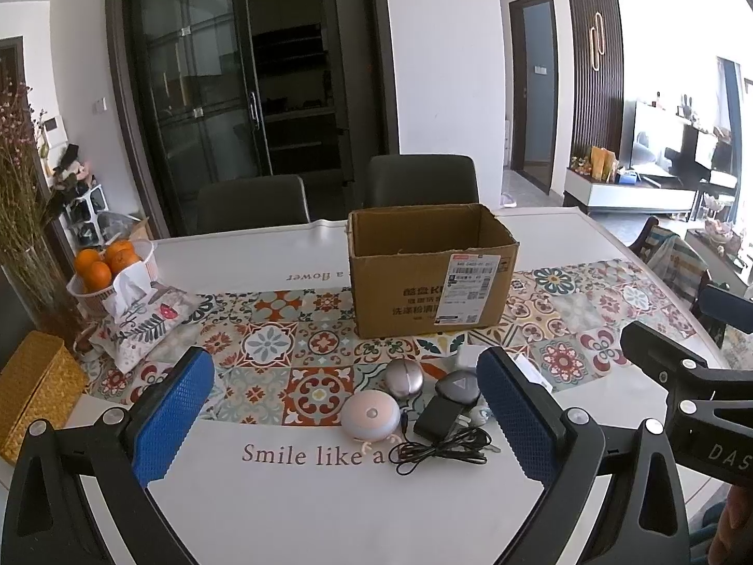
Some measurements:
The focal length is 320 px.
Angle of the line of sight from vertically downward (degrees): 53
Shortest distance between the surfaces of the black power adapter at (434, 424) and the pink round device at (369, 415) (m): 0.021
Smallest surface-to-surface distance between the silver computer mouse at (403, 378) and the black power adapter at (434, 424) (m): 0.027
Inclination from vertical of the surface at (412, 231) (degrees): 0
